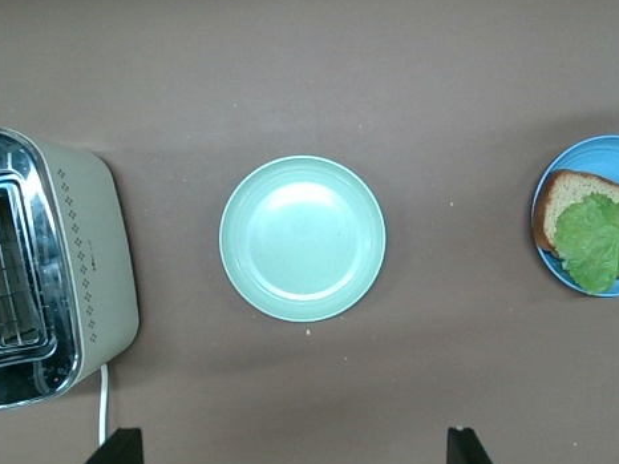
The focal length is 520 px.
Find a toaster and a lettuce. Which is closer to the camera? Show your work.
Toaster: at (31, 210), depth ≈ 44.5 cm
Lettuce: at (598, 238), depth ≈ 59.8 cm
Comparison: 44.5 < 59.8
Closer: toaster
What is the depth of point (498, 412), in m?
0.660
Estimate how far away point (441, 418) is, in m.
0.657
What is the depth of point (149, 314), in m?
0.636
